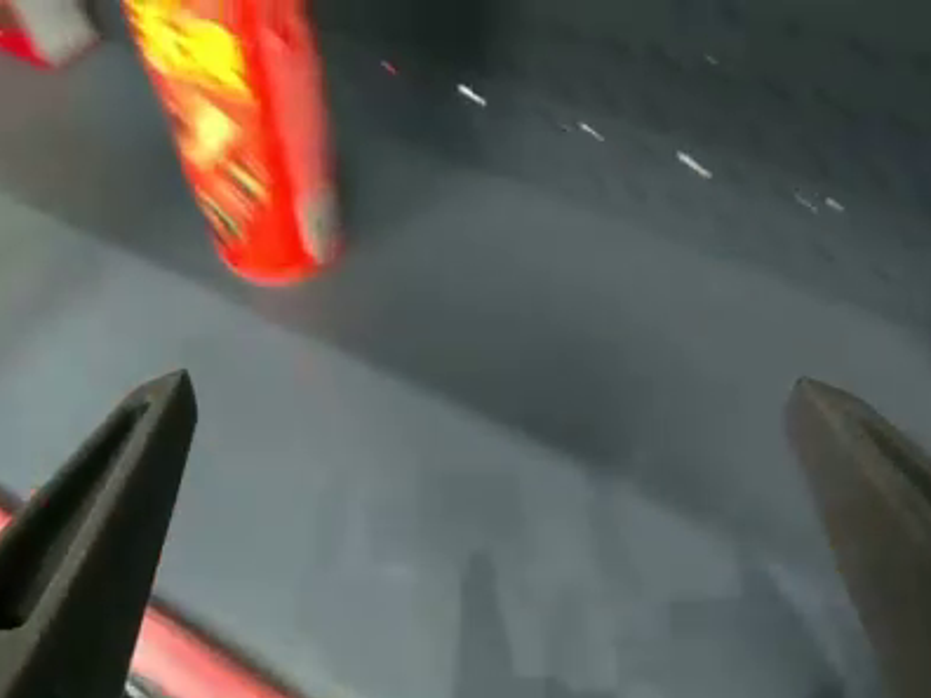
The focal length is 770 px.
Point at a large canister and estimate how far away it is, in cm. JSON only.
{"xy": [226, 48], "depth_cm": 28.5}
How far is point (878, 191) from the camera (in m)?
0.326
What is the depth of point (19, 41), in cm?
52.8
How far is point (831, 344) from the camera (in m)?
0.378
